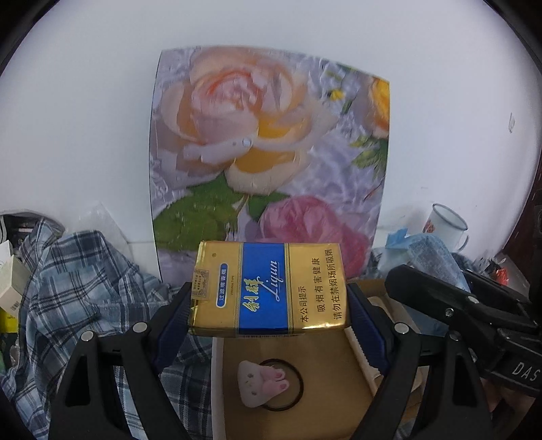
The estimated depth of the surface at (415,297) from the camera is 7.9 centimeters.
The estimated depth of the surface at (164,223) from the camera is 21.6 centimeters.
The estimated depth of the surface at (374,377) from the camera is 16.6 centimeters.
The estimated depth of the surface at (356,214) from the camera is 25.7 centimeters.
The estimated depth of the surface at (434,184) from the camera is 40.7 centimeters.
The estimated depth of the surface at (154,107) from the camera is 17.1 centimeters.
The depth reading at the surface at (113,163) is 22.3 centimeters.
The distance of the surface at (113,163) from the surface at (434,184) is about 67.4 centimeters.
